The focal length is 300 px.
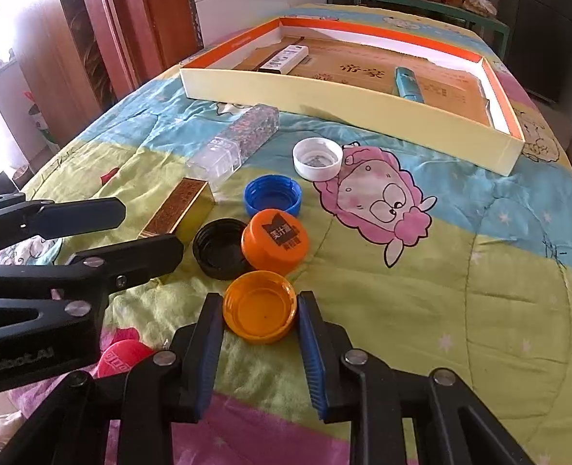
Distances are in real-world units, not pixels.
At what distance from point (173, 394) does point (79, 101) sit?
0.639m

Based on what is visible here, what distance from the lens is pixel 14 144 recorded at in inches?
36.16

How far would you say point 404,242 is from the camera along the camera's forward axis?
0.147 m

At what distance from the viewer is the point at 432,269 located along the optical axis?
0.137 metres

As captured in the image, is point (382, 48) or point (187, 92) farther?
point (382, 48)

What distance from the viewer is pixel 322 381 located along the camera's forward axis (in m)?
0.072

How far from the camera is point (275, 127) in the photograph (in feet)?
0.683

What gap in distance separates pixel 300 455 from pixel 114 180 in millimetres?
204

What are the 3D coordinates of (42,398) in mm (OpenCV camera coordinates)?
(-119, 86, 93)

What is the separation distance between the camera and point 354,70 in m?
0.276

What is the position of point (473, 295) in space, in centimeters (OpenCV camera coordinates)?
(9.5, 3.2, 12.6)

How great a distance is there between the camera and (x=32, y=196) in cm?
18.7

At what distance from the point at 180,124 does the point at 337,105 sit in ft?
0.414

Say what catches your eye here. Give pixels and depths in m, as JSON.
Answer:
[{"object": "orange cap", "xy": [261, 306], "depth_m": 0.120}]

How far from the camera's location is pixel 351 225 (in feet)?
0.513

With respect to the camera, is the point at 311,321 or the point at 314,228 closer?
the point at 311,321

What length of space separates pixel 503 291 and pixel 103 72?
60.6 centimetres

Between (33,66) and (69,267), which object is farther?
(33,66)
